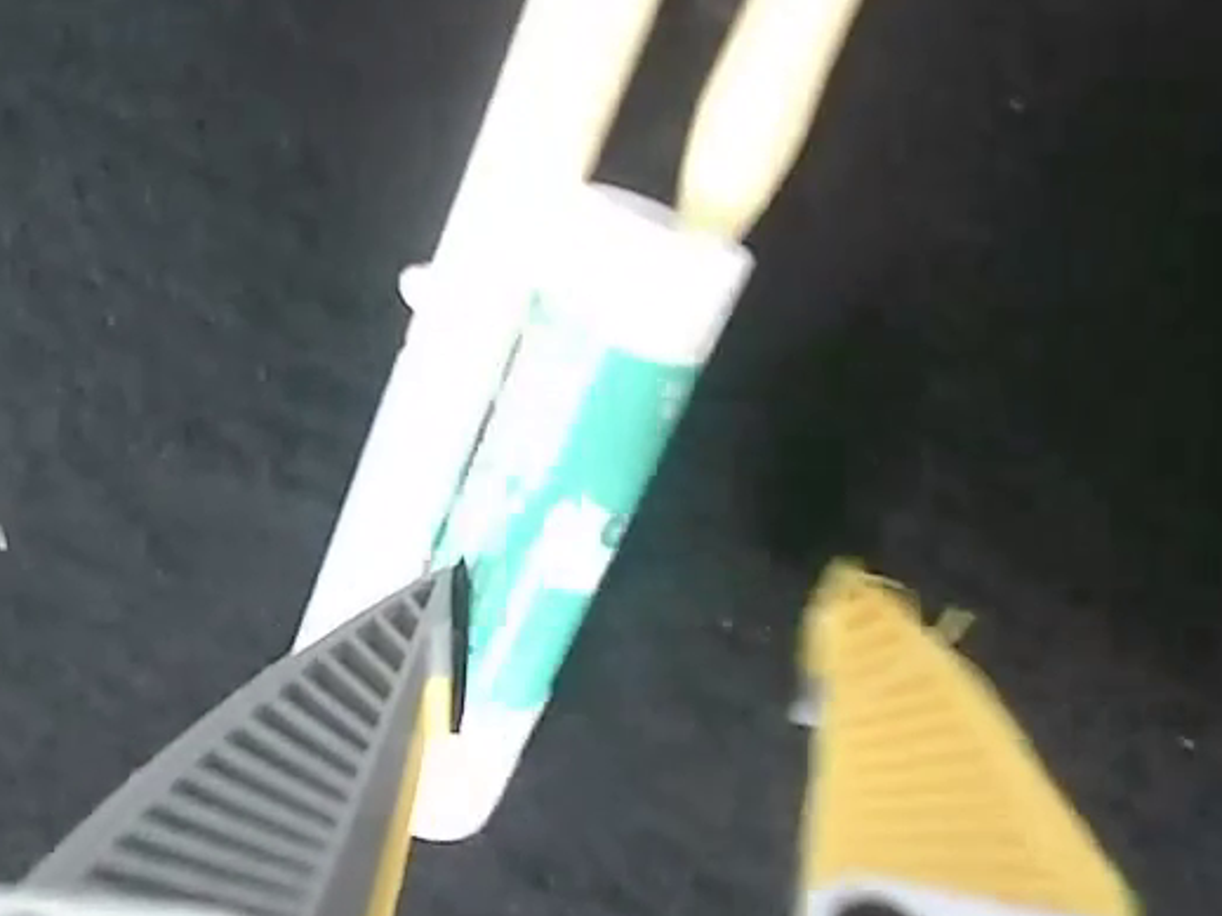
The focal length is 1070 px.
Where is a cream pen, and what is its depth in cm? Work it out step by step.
Location: (792, 27)
Edge pixels: (745, 2), (842, 44)
Apparent span = √((842 - 745)² + (44 - 2)²) = 106 px
Actual span ≈ 1.1 cm
Depth = focal length · actual span / apparent span = 1070 · 1.1 / 106 = 11.1 cm
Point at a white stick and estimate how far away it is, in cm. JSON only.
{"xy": [526, 149], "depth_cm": 12.0}
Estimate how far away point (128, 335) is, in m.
0.132
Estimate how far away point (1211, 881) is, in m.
0.144
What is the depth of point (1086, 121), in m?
0.113
